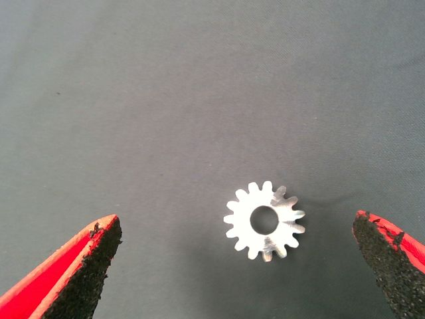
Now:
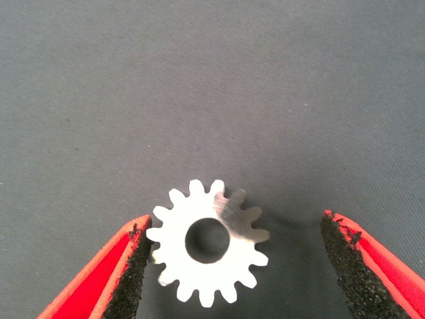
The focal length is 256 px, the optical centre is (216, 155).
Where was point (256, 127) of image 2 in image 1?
[282, 140]
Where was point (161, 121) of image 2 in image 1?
[215, 147]
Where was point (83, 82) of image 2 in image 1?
[157, 128]
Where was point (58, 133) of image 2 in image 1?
[147, 166]
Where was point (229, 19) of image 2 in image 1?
[250, 66]
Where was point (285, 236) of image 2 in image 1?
[316, 212]
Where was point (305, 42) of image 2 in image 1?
[308, 73]
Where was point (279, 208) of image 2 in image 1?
[308, 194]
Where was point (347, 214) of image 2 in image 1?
[358, 191]
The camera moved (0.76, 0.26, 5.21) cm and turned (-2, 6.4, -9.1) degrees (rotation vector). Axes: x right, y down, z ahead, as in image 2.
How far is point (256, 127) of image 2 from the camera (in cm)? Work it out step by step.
Match in image 1: (282, 140)
Lens distortion: small
Corrected for the turn = (282, 140) rotated by (2, -6.4, 9.1) degrees = (255, 140)
Parallax in y = 140 - 127 = 13 px
Pixels from centre = 140 - 155 = -15 px
Depth = (focal length × move down - pixels from centre × move ahead) / parallax = (256 × 0.26 - (-15) × 5.21) / 13 = (66.56 - (-78.15)) / 13 = 144.71 / 13 = 11.1 cm
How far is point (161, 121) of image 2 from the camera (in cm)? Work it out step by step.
Match in image 1: (215, 147)
Lens distortion: small
Corrected for the turn = (215, 147) rotated by (2, -6.4, 9.1) degrees = (188, 136)
Parallax in x = 188 - 161 = 27 px
Pixels from centre = 188 - 216 = -28 px
Depth = (focal length × move right - pixels from centre × move ahead) / parallax = (256 × 0.76 - (-28) × 5.21) / 27 = (194.56 - (-145.88)) / 27 = 340.44 / 27 = 12.6 cm
